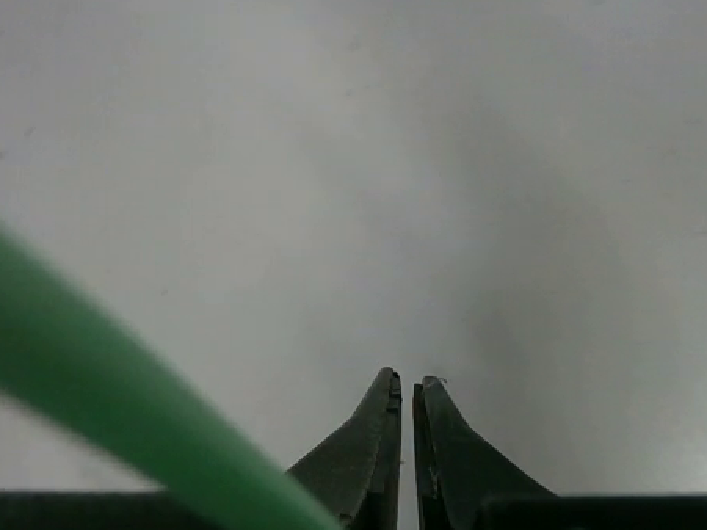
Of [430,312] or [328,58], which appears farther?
[328,58]

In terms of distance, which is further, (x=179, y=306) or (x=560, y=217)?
(x=179, y=306)

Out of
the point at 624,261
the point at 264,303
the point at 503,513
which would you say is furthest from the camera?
the point at 264,303

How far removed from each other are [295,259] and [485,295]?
0.231 feet

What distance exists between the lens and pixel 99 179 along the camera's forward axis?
273 millimetres

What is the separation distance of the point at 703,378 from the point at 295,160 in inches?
6.04

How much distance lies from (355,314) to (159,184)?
10.5cm

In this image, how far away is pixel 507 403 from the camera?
18.1 centimetres

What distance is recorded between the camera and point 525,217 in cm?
18.9

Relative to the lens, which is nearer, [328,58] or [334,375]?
[334,375]

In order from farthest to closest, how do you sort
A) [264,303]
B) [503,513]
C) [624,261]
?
[264,303], [624,261], [503,513]

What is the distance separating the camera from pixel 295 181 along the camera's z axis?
0.229 metres

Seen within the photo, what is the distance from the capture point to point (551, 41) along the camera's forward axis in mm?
196

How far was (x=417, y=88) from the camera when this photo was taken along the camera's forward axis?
0.703 feet

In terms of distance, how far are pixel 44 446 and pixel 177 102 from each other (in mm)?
150

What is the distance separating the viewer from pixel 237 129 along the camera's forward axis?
0.806 ft

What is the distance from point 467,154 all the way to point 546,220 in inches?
1.37

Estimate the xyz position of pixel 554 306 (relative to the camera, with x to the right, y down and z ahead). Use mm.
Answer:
(60, 12, 180)

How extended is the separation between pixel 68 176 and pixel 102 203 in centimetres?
2.6

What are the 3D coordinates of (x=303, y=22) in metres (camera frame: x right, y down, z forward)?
(-0.019, -0.092, 0.241)

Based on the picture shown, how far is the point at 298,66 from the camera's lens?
0.782 ft

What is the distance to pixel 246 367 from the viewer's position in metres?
0.223

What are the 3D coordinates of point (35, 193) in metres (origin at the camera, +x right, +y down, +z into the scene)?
(-0.141, -0.031, 0.289)
